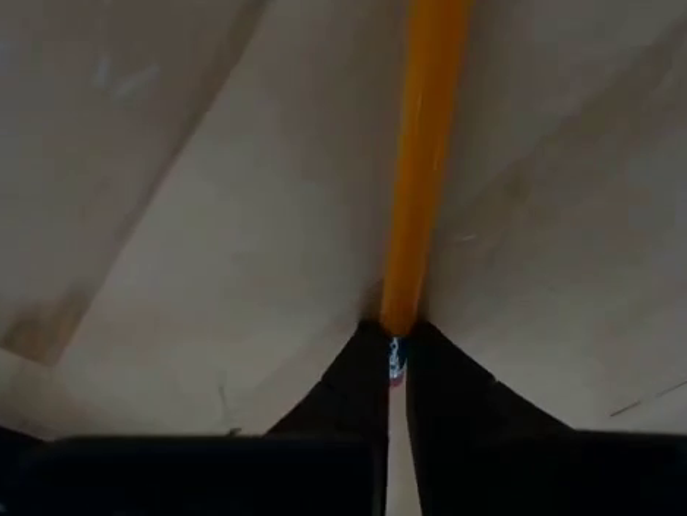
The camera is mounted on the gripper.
the camera and pixel column 425, row 270 less than 1 inch apart? Write 1 for yes and 0 for no.
0
the camera and the orange pencil at column 419, row 157 less than 1 inch apart? Write 1 for yes and 0 for no.
0
the camera and the counter at column 144, row 214 less than 2 inches apart? Write 1 for yes and 0 for no.
0
